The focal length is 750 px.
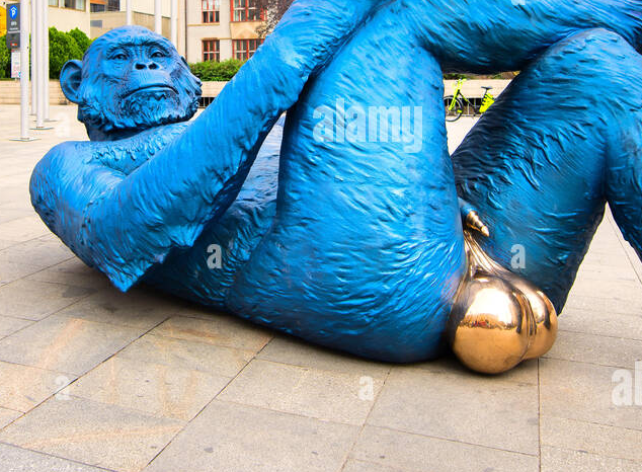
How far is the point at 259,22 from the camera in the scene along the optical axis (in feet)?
113

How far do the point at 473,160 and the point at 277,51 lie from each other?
2.64ft

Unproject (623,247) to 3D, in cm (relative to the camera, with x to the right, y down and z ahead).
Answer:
(201, 8, 492)

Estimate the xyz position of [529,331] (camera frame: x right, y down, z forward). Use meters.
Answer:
(0.65, 0.29, 2.33)

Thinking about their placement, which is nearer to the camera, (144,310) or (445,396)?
(445,396)

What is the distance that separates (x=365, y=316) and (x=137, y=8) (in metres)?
53.9

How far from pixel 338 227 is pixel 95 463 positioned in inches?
35.4

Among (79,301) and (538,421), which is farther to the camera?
(79,301)

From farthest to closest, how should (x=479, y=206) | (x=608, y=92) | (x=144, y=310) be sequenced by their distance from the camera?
(x=144, y=310)
(x=479, y=206)
(x=608, y=92)

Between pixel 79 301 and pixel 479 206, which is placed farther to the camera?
pixel 79 301

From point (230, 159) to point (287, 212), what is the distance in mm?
267

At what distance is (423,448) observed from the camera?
2013mm

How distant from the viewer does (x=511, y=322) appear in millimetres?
2295

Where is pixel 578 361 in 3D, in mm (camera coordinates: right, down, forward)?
(914, 439, 2658)

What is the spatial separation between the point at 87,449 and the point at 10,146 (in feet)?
35.8

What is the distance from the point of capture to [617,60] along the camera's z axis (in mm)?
2106

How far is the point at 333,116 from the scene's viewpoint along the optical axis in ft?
7.49

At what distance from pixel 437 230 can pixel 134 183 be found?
0.99m

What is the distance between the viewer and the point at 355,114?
2271 mm

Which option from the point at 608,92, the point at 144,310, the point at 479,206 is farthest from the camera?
the point at 144,310

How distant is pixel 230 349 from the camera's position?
2.75 m

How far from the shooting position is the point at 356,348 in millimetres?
2539

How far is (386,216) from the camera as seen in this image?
223 cm
